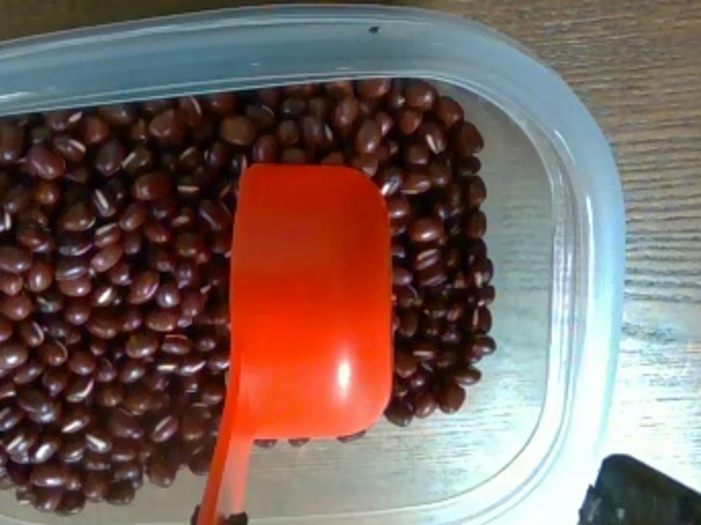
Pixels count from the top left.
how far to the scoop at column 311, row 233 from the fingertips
1.8 inches.

